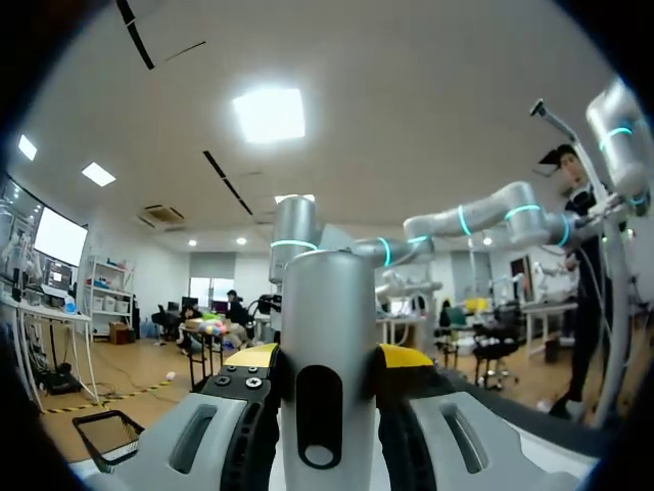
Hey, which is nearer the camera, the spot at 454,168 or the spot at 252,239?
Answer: The spot at 454,168
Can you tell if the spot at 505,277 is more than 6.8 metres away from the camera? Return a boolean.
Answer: False
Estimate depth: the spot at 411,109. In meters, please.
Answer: Roughly 1.62 metres
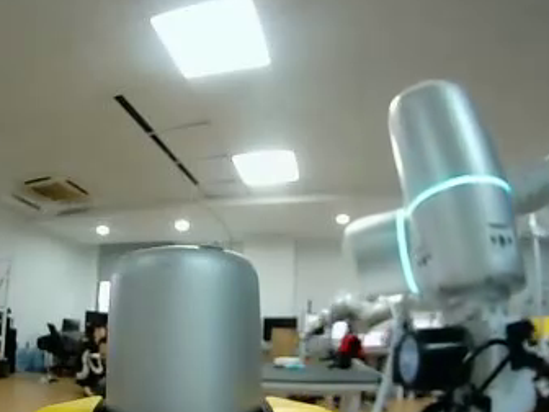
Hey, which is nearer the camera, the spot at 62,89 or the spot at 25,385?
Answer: The spot at 62,89
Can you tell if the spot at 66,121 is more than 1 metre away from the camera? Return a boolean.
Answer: True
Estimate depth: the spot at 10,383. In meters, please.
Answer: Roughly 2.89 metres
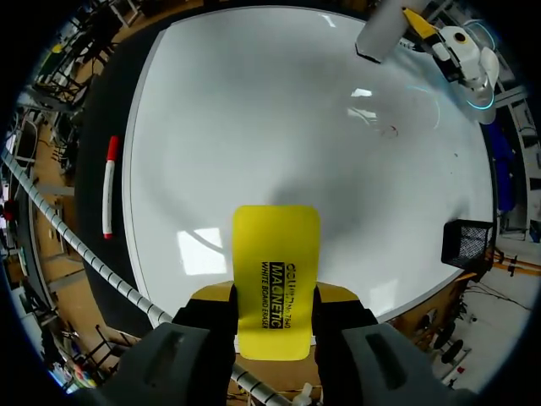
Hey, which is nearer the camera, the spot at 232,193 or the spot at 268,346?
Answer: The spot at 268,346
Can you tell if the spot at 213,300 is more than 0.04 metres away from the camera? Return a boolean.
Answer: True
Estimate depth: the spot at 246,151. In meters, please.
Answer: Roughly 0.18 metres
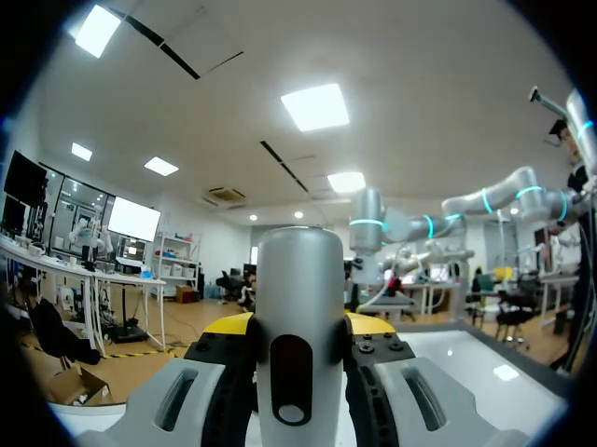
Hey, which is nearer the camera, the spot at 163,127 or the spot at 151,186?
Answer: The spot at 163,127
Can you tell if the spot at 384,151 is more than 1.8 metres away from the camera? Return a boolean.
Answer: True
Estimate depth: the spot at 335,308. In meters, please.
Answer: Roughly 0.09 metres
